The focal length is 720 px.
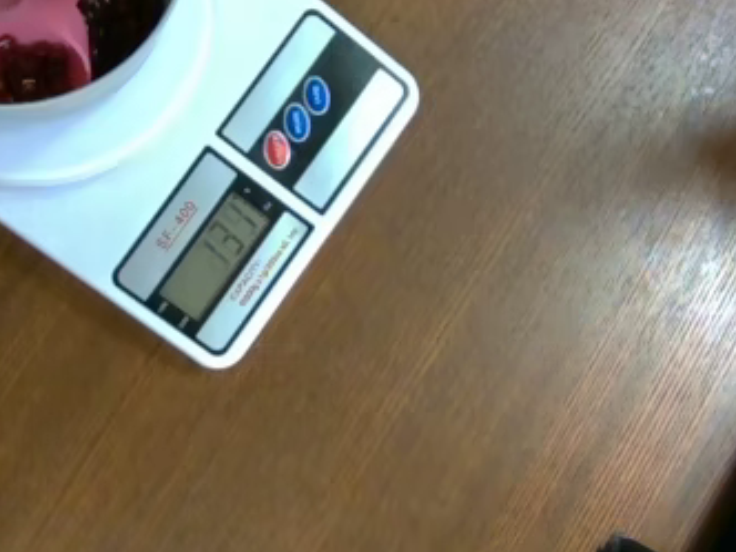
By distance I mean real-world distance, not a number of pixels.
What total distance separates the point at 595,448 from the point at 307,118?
0.195m

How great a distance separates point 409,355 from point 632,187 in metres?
0.132

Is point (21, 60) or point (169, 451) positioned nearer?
point (21, 60)

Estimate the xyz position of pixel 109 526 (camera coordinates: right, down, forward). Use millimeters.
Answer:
(-110, 107, 289)

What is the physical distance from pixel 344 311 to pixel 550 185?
0.112 metres

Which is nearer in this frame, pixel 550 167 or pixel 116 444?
pixel 116 444

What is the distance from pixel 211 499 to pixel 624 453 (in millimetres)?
187

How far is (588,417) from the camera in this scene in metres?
0.340

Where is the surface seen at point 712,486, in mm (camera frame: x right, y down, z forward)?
(156, 97, 349)

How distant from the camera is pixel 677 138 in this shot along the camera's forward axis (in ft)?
1.195

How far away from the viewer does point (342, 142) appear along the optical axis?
1.021 ft

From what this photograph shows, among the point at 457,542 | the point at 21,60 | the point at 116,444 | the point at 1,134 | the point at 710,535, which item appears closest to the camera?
the point at 21,60

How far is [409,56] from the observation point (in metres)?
0.340

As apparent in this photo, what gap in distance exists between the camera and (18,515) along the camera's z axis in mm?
281

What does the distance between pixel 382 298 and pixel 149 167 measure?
116 mm

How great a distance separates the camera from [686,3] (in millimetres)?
373

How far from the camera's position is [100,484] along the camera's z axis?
0.290 metres

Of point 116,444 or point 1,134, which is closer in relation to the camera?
point 1,134

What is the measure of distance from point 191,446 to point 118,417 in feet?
0.111

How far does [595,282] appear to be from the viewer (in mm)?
347

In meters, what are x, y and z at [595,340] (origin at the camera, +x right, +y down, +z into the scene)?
(0.101, 0.030, 0.344)

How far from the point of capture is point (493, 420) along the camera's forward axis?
330 mm

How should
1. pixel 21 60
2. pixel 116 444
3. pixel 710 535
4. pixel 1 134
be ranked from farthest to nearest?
pixel 710 535
pixel 116 444
pixel 1 134
pixel 21 60
